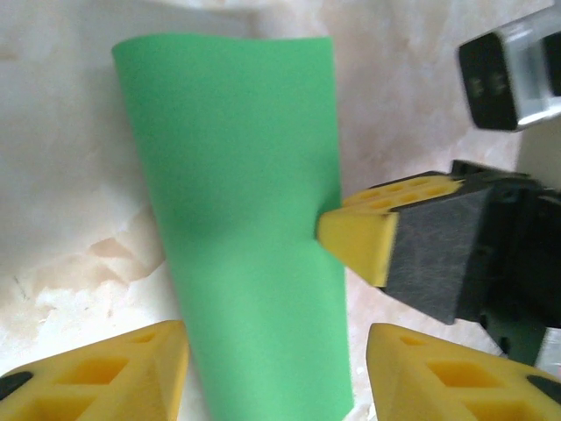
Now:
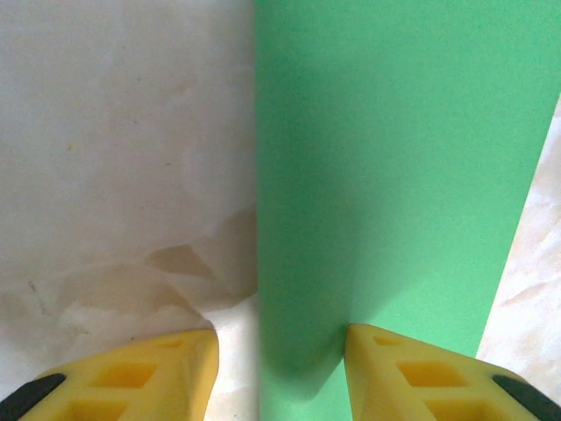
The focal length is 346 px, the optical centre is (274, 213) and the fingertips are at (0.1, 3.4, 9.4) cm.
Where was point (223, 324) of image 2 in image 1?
[145, 288]
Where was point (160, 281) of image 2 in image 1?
[99, 264]
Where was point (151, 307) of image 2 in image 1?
[95, 283]
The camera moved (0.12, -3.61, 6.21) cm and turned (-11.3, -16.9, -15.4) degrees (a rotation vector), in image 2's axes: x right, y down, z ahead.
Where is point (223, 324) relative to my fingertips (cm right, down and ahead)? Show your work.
Match in image 1: (145, 288)
Lens distortion: small
With the camera's turn undone = (145, 288) rotated by (11.3, 16.9, 15.4) degrees = (248, 196)
Shift in y = 196 - 324 = -128 px
Pixels from centre = 196 - 213 = -17 px
Depth = (focal length * move down - pixels from centre * move ahead) / shift = (346 * (-3.61) - (-17) * 6.21) / (-128) = (-1249.06 - (-105.57)) / (-128) = -1143.49 / (-128) = 8.9 cm
Right of the camera = (x - centre x) * depth / focal length = (223 - 274) * 8.9 / 346 = -1.3 cm
Down from the camera = (y - centre y) * depth / focal length = (324 - 213) * 8.9 / 346 = 2.9 cm
From the fingertips = (right, down, depth) - fingertips = (-1.3, 2.9, 8.9) - (0.1, 3.4, 9.4) = (-1.4, -0.5, -0.5) cm
Between the fingers? yes
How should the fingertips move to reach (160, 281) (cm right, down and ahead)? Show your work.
Match in image 1: (99, 264)
Lens distortion: small
With the camera's turn undone = (99, 264) rotated by (11.3, 16.9, 15.4) degrees = (215, 163)
Shift in y = 163 - 281 = -118 px
Pixels from centre = 163 - 213 = -50 px
Depth = (focal length * move down - pixels from centre * move ahead) / shift = (346 * (-3.61) - (-50) * 6.21) / (-118) = (-1249.06 - (-310.5)) / (-118) = -938.56 / (-118) = 8.0 cm
Right of the camera = (x - centre x) * depth / focal length = (160 - 274) * 8.0 / 346 = -2.6 cm
Down from the camera = (y - centre y) * depth / focal length = (281 - 213) * 8.0 / 346 = 1.6 cm
From the fingertips = (right, down, depth) - fingertips = (-2.6, 1.6, 8.0) - (0.1, 3.4, 9.4) = (-2.7, -1.8, -1.4) cm
Between the fingers? no
